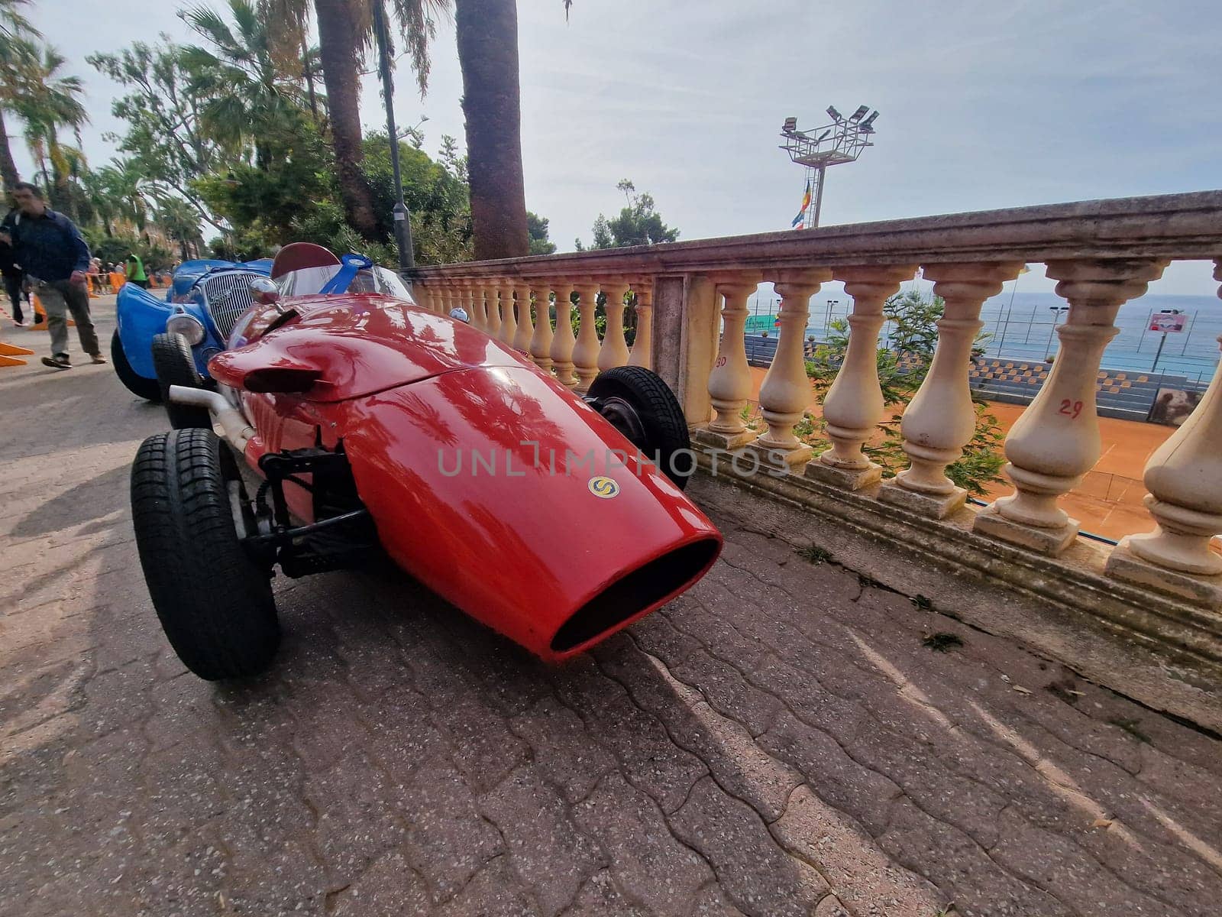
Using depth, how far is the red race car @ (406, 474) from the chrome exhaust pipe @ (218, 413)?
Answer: 1.1 m
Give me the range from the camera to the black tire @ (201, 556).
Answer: 1.4 m
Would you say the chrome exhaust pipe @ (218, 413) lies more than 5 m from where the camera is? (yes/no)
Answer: no
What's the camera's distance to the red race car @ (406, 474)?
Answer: 1.5 m
